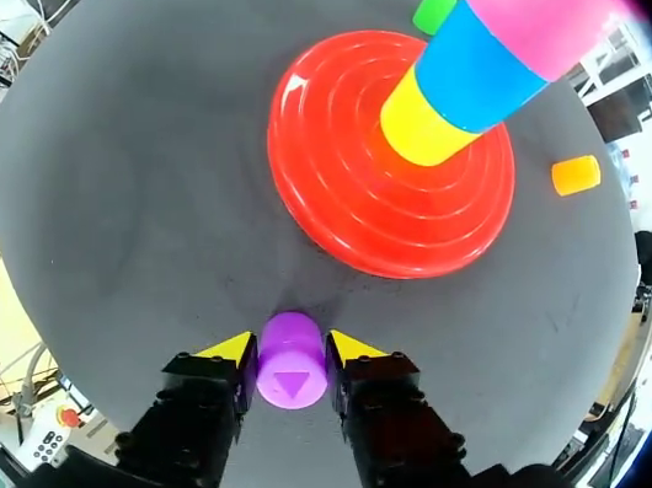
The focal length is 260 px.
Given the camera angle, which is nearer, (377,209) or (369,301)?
(377,209)

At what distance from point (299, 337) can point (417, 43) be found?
0.652 feet

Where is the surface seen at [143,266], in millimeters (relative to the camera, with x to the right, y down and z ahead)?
(-117, 15, 137)

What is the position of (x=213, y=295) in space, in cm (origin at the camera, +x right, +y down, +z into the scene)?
(-6.7, 3.1, 14.3)

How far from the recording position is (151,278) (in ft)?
0.453

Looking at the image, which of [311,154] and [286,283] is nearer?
[311,154]

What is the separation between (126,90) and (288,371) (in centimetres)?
22.8

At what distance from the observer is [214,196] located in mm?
143

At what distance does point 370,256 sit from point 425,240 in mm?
31

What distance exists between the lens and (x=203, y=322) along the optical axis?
0.466ft

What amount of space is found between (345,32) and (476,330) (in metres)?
0.246

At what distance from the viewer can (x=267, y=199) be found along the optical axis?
146 mm

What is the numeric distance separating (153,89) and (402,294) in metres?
0.229

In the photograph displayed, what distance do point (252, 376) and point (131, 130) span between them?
0.592ft

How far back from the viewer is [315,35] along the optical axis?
15.0 cm

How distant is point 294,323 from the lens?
121 millimetres

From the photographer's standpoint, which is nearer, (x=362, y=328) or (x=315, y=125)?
(x=315, y=125)

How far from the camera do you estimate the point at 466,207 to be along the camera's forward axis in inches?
5.30

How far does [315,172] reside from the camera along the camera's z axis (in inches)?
4.95

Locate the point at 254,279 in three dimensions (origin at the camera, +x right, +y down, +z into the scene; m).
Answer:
(-0.041, 0.021, 0.146)

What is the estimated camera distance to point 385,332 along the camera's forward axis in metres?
0.154
